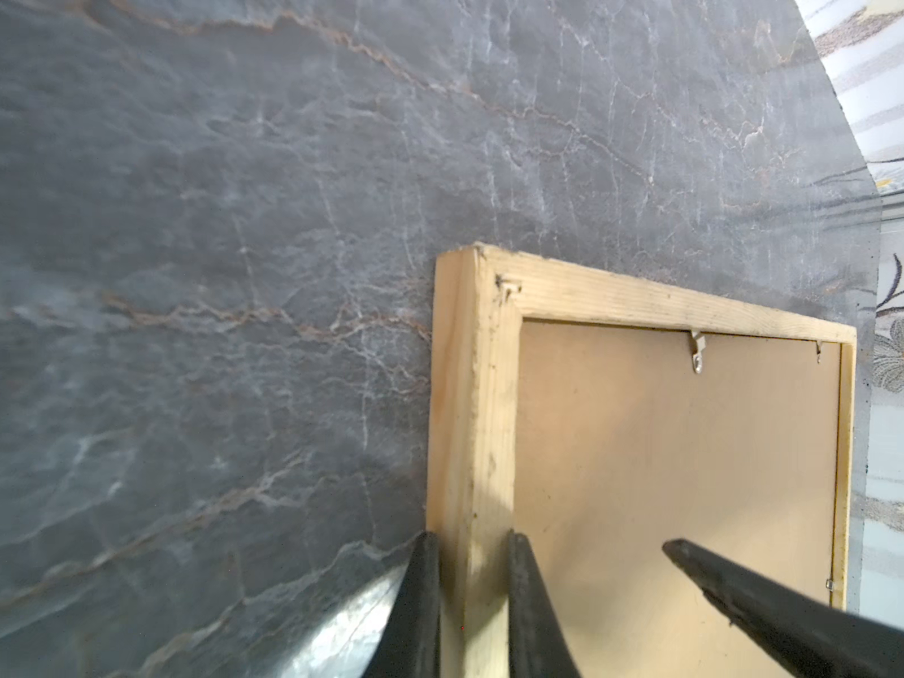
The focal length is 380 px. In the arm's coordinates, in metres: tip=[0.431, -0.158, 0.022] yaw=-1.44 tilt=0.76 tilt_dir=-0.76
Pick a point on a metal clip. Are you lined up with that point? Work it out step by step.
Metal clip: pixel (702, 342)
Spot straight below the gripper: (472, 553)
Gap right in the image ≈ 0.129 m
Gap up in the image ≈ 0.047 m
Image right, in the arm's axes = (cos(yaw), sin(yaw)) = (cos(-1.44), sin(-1.44)) = (0.130, -0.991)
Image up, in the arm's axes = (-sin(yaw), cos(yaw)) = (0.991, 0.130)
Move = gap right · image right + gap up · image up = 0.129 · (0.130, -0.991) + 0.047 · (0.991, 0.130) = (0.063, -0.122) m
Goal = tip + move = (0.431, -0.158) + (0.063, -0.122) = (0.494, -0.280) m
Distance to move = √(0.063² + (-0.122)²) = 0.137 m
Lined up (within 0.02 m)? 0.137 ≥ 0.02, so no
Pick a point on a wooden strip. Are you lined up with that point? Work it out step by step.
Wooden strip: pixel (476, 314)
Spot straight below the gripper: (472, 553)
Gap right in the image ≈ -0.003 m
Gap up in the image ≈ 0.055 m
Image right, in the arm's axes = (cos(yaw), sin(yaw)) = (cos(-1.44), sin(-1.44)) = (0.130, -0.991)
Image up, in the arm's axes = (-sin(yaw), cos(yaw)) = (0.991, 0.130)
Move = gap right · image right + gap up · image up = -0.003 · (0.130, -0.991) + 0.055 · (0.991, 0.130) = (0.054, 0.010) m
Goal = tip + move = (0.431, -0.158) + (0.054, 0.010) = (0.485, -0.148) m
Distance to move = √(0.054² + 0.010²) = 0.055 m
Lined up (within 0.02 m)? 0.055 ≥ 0.02, so no
